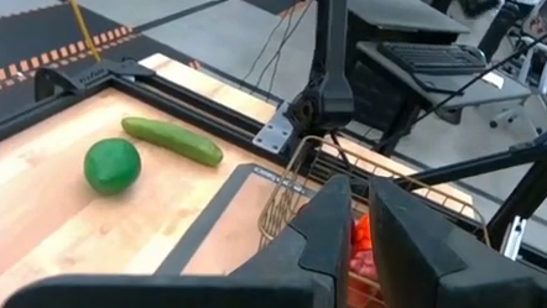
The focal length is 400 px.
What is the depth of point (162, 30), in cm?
284.1
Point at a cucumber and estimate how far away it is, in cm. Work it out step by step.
Pixel: (162, 134)
Endpoints: (124, 118), (222, 157)
Apparent size = √((222 - 124)² + (157 - 118)²) = 105 px
True size ≈ 16.4 cm
Distance = focal length · true size / apparent size = 400 · 16.4 / 105 = 62.5 cm
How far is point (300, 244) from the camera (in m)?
0.068
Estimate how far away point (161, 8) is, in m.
3.136
